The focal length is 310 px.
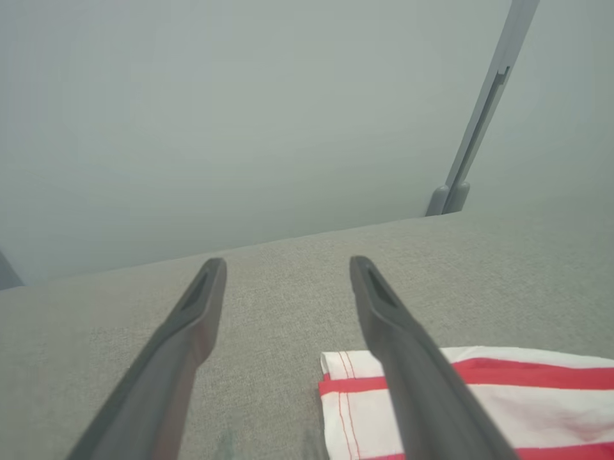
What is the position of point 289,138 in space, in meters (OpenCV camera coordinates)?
(-0.027, -0.137, 0.478)

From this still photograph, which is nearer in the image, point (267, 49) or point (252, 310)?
point (252, 310)

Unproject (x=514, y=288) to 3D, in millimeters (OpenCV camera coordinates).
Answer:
(199, 56, 302)

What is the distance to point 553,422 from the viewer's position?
0.189 meters

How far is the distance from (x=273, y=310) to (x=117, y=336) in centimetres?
11.9

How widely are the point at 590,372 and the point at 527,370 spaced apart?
43 millimetres

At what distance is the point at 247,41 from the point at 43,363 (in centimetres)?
38.9

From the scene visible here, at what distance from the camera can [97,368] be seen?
0.654ft

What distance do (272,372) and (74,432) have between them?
0.121 meters

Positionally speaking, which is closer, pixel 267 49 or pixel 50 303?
pixel 50 303

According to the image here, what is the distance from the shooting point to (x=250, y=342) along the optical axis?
0.744 feet

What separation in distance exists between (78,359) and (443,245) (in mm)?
354

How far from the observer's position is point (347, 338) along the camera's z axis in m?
0.236

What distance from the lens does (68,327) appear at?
224 millimetres

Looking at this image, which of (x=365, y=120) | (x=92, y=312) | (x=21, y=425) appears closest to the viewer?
(x=21, y=425)

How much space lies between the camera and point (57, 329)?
0.727 ft

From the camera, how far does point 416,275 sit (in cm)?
30.7

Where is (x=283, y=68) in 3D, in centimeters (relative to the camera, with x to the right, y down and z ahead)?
(-3.1, -21.3, 41.7)

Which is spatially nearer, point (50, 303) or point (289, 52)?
point (50, 303)

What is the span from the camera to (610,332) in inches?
10.53

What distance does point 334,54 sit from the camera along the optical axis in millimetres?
430

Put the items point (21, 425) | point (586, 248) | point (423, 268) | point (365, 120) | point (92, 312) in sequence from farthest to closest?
point (365, 120) > point (586, 248) > point (423, 268) > point (92, 312) > point (21, 425)

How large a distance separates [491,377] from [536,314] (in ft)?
0.350
